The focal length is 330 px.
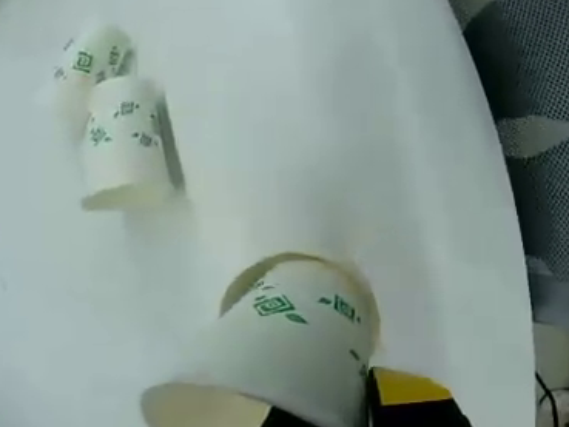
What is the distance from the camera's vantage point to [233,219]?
9.63 inches

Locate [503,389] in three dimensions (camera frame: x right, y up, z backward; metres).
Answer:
(0.198, -0.172, -0.225)

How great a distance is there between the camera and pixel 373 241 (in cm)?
23.1

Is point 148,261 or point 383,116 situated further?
point 148,261

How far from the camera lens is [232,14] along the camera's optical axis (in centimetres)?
23.2

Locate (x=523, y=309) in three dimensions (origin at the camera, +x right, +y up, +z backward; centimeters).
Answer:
(20.2, -8.5, -21.8)

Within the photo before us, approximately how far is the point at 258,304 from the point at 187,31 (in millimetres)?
241

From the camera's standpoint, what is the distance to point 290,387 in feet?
0.22

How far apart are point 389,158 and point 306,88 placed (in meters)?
0.08

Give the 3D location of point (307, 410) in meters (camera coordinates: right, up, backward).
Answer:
(0.003, -0.043, -0.062)

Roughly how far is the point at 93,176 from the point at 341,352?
7.22 inches

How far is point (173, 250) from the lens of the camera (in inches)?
10.01

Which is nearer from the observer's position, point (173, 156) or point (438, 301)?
point (438, 301)

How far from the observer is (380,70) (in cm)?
21.9

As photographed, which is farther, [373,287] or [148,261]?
[148,261]

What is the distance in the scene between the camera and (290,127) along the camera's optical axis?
0.23 meters

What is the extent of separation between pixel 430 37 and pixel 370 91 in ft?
0.23

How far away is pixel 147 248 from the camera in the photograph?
258 millimetres

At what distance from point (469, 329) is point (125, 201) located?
291 millimetres

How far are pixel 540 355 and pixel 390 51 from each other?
1247mm

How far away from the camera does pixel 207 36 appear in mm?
236
